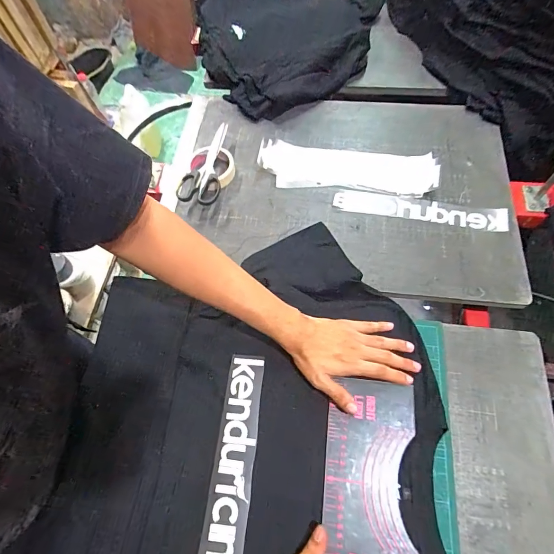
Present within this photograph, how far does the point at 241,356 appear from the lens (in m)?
0.525

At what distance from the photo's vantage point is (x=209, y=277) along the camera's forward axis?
438 mm

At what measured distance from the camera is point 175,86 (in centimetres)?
227.9

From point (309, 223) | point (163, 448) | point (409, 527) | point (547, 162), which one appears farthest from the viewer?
point (547, 162)

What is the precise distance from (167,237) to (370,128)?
0.521 m

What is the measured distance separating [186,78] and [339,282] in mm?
2283

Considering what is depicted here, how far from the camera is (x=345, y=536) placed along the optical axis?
418mm

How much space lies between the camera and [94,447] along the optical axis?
45.9cm

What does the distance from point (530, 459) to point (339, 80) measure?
31.23 inches

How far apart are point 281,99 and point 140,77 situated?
2.037 m

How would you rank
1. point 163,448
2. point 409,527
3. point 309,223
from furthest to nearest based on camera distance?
point 309,223, point 163,448, point 409,527

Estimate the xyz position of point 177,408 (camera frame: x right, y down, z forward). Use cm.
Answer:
(-14.0, 18.6, 49.2)

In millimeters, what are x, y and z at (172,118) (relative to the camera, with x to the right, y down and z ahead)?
(-618, -937, 2100)

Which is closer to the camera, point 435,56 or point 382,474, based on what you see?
point 382,474

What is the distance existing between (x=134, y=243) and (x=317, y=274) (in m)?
0.296

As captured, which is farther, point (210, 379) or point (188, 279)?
point (210, 379)

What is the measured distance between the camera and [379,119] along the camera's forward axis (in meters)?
0.739

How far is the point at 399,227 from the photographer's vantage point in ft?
2.061

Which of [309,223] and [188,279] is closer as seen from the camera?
[188,279]

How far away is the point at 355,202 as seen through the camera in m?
0.660

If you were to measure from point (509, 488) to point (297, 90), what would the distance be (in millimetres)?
788

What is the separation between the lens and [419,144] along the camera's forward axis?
71.8 centimetres

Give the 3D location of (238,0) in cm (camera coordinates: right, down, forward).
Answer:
(-10.0, -71.2, 92.5)
